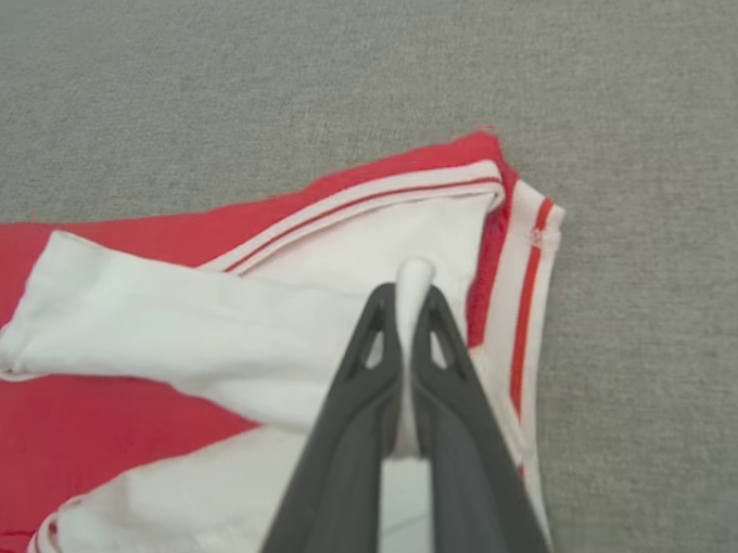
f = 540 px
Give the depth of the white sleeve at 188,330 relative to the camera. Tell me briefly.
About 144 millimetres.

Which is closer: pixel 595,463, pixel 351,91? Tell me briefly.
pixel 595,463

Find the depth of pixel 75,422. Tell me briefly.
Around 187 millimetres.

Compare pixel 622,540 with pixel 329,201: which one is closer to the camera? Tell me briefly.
Pixel 622,540, it seems.

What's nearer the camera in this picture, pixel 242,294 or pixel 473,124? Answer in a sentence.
Pixel 242,294 sits closer.

